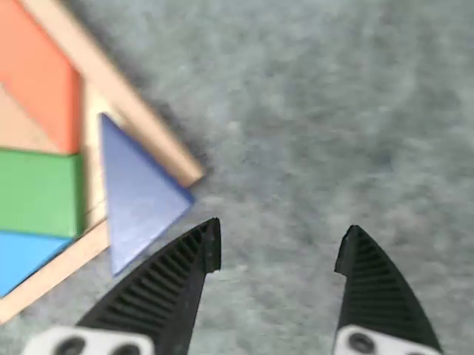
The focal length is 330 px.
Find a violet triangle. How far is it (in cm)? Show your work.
Pixel: (137, 195)
Endpoints: (105, 194), (183, 187)
Size in pixels = √((183 − 105)² + (194 − 187)²) = 78 px
Real size ≈ 3.1 cm
Distance from the camera = focal length × real size ÷ size in pixels = 330 × 3.1 ÷ 78 = 13.1 cm
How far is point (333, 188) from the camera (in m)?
0.14
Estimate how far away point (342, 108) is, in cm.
13.6
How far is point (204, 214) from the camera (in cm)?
14.9
